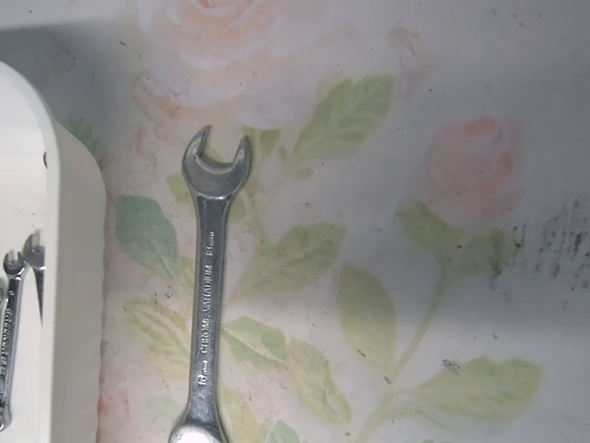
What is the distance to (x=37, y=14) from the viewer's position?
0.720 feet

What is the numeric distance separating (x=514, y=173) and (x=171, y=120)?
16.7 centimetres

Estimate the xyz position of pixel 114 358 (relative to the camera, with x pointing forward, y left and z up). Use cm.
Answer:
(19.6, 10.0, -7.1)

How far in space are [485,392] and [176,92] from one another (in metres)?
0.21

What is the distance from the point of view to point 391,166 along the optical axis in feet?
0.69

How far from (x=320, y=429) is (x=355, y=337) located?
4.7cm

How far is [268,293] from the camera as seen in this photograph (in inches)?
7.94

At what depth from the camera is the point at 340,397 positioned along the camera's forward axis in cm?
19.6

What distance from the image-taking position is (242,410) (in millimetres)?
194

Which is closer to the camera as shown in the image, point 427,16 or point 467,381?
point 467,381

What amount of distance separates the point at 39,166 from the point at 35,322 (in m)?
0.09

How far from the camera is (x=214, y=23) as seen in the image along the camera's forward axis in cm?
21.8

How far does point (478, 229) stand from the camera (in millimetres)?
207

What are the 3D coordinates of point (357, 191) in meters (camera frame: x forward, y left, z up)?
(0.209, -0.028, 0.013)

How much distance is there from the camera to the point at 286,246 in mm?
205

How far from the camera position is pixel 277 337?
7.84 inches

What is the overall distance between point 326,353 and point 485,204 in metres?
0.10

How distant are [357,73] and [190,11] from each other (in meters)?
0.10

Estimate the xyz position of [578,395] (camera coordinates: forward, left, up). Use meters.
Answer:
(0.199, -0.122, -0.074)
